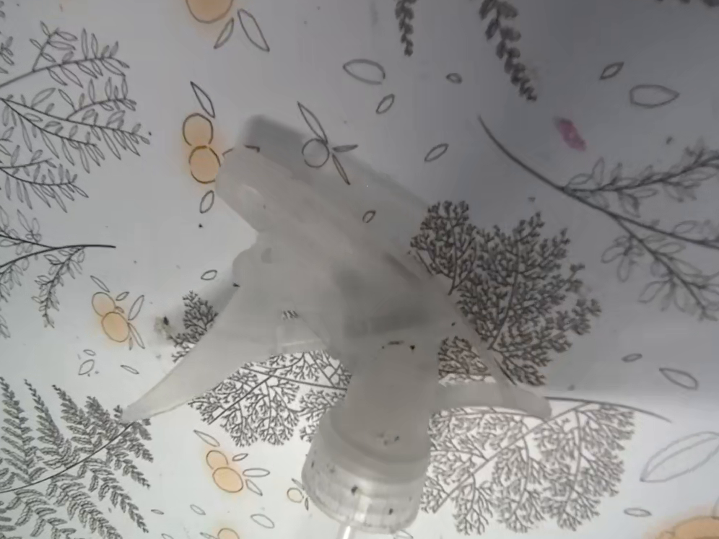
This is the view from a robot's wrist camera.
The table at 700,102 lies at roughly 9.7 cm from the camera.
The z-distance from the camera to the point at 302,283 is 12.9 cm.
Comparing the point at 148,184 with the point at 584,215, the nearer to the camera is the point at 584,215.
The distance from the camera to the point at 324,159 is 11.9 cm.
In this image, the depth of the point at 392,179 is roughly 11.6 cm.
